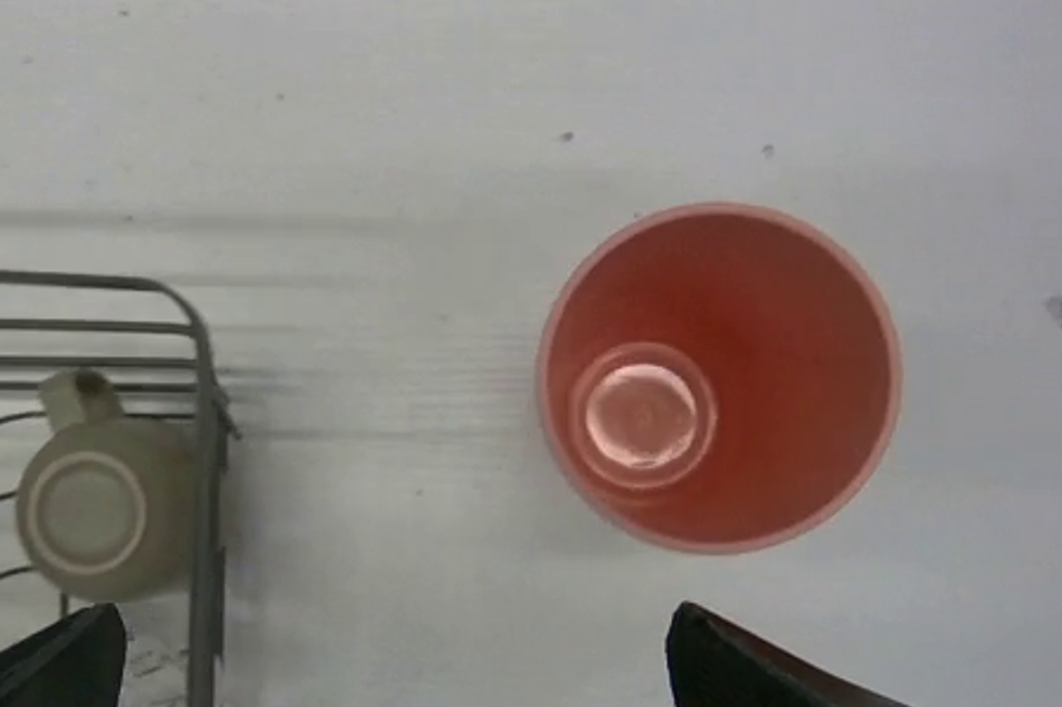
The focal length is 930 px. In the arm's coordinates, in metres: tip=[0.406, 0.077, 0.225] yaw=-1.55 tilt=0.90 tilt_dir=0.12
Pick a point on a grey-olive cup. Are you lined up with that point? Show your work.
Grey-olive cup: at (100, 516)
Where the gripper would land if it went straight down: (460, 544)
Error right in the picture ≈ -0.108 m
Error up in the picture ≈ 0.011 m
Picture right, in the arm's axes = (cos(yaw), sin(yaw)) = (cos(-1.55), sin(-1.55)) = (0.021, -1.000)
Picture up, in the arm's axes = (-sin(yaw), cos(yaw)) = (1.000, 0.021)
Move = error right × picture right + error up × picture up = -0.108 × (0.021, -1.000) + 0.011 × (1.000, 0.021) = (0.009, 0.108) m
New position = tip + move = (0.406, 0.077) + (0.009, 0.108) = (0.415, 0.185) m
Length of the move = √(0.009² + 0.108²) = 0.108 m
Lined up (within 0.02 m)? 0.108 ≥ 0.02, so no
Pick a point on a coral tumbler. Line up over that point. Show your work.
Coral tumbler: at (715, 379)
Where the gripper would land if it went straight down: (460, 544)
Error right in the picture ≈ 0.092 m
Error up in the picture ≈ 0.061 m
Picture right, in the arm's axes = (cos(yaw), sin(yaw)) = (cos(-1.55), sin(-1.55)) = (0.021, -1.000)
Picture up, in the arm's axes = (-sin(yaw), cos(yaw)) = (1.000, 0.021)
Move = error right × picture right + error up × picture up = 0.092 × (0.021, -1.000) + 0.061 × (1.000, 0.021) = (0.063, -0.091) m
New position = tip + move = (0.406, 0.077) + (0.063, -0.091) = (0.469, -0.014) m
Length of the move = √(0.063² + (-0.091)²) = 0.111 m
Already lined up (within 0.02 m)? 0.111 ≥ 0.02, so no
